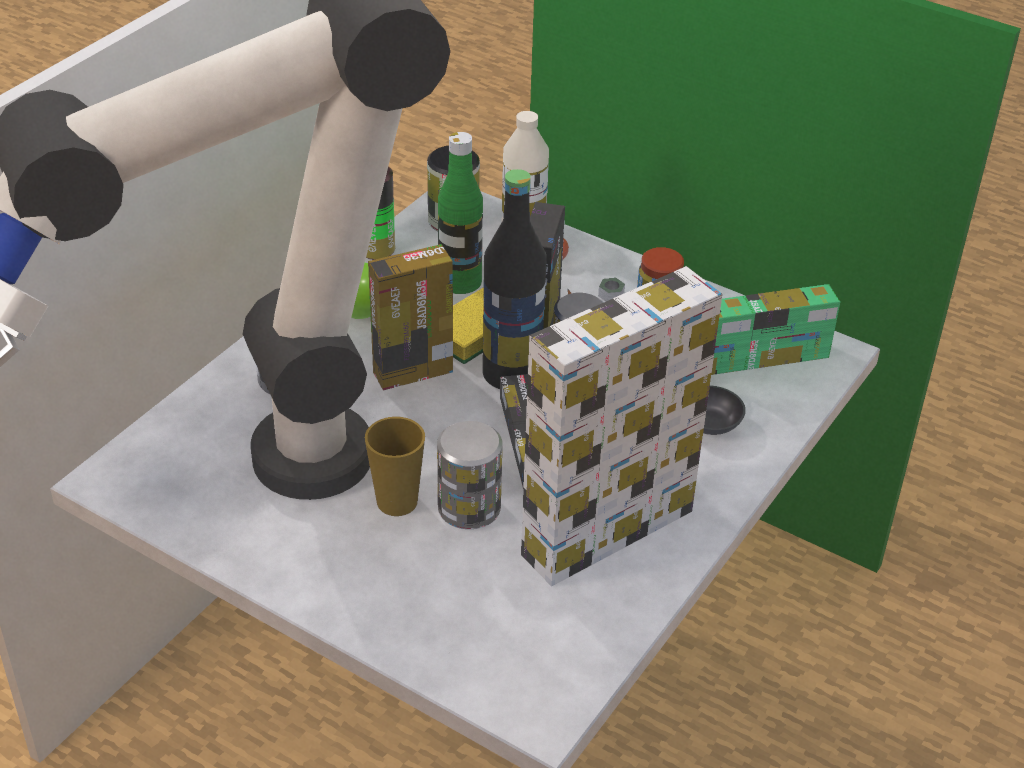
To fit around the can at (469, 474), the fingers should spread 0.07 m.
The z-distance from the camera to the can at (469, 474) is 1.77 m.
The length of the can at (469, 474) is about 0.12 m.
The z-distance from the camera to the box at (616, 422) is 1.66 m.
